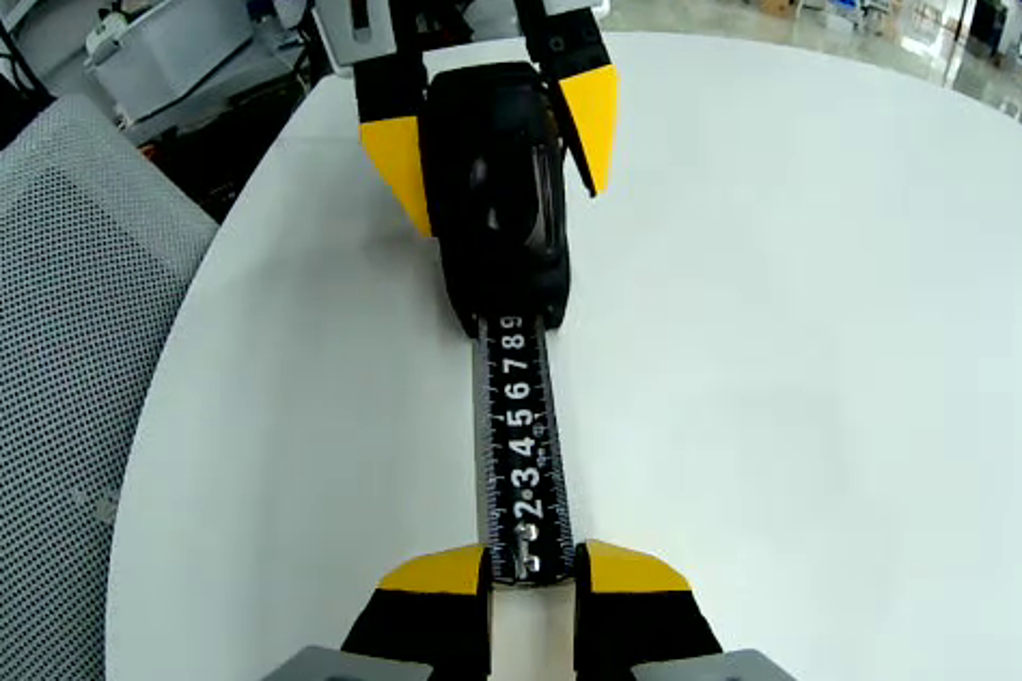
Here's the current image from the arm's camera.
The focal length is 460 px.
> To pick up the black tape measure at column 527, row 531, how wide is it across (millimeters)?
It's about 23 millimeters across.
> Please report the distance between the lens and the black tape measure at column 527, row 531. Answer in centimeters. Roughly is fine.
It's about 11 centimeters away.
